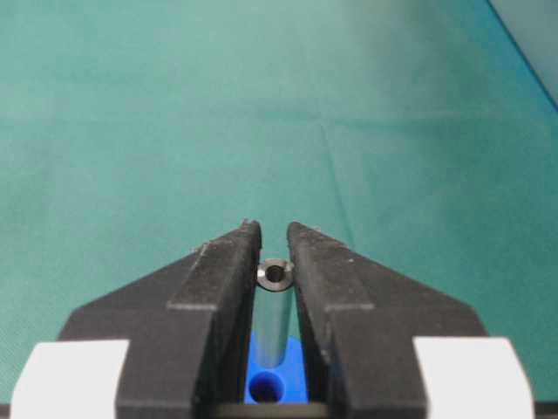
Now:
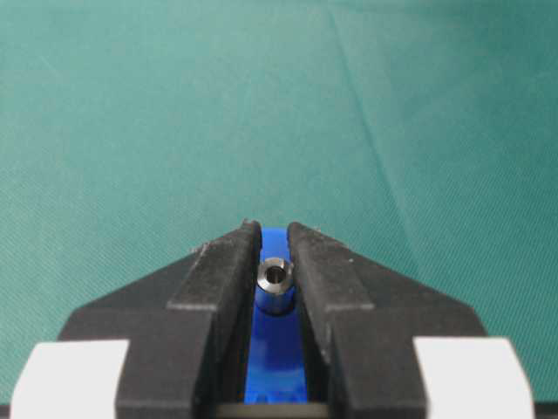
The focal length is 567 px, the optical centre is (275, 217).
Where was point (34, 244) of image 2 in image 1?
hidden
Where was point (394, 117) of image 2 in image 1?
[377, 225]
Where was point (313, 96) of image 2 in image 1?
[309, 204]
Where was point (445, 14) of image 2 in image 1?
[424, 133]
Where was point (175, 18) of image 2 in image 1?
[196, 131]
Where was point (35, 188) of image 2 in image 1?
[75, 279]
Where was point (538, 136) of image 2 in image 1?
[498, 246]
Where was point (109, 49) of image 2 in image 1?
[140, 157]
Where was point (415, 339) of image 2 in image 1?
on the gripper
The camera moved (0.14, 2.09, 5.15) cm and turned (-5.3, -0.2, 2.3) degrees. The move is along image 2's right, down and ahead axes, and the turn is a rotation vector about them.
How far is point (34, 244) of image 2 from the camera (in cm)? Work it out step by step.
Match in image 1: hidden, so can't triangulate
Depth by eye ≈ 22.4 cm
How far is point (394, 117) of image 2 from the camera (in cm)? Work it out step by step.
Match in image 1: (377, 225)
Lens distortion: small
Without the rotation = (377, 225) rotated by (5.3, 0.2, -2.3) degrees = (379, 168)
Parallax in y = 168 − 117 = 51 px
Pixels from centre = 168 − 217 = -49 px
Depth = (focal length × move down − pixels from centre × move ahead) / parallax = (567 × 2.09 − (-49) × 5.15) / 51 = (1185.03 − (-252.35)) / 51 = 1437.38 / 51 = 28.2 cm
